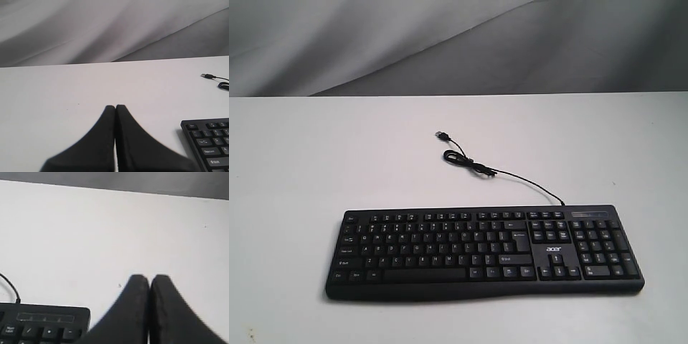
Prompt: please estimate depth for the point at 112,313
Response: 0.091m

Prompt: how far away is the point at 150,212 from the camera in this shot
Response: 0.652m

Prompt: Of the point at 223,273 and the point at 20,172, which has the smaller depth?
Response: The point at 223,273

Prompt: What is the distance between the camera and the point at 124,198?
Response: 0.693m

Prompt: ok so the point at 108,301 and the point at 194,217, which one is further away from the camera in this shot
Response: The point at 194,217

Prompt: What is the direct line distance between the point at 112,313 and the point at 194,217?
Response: 0.578m

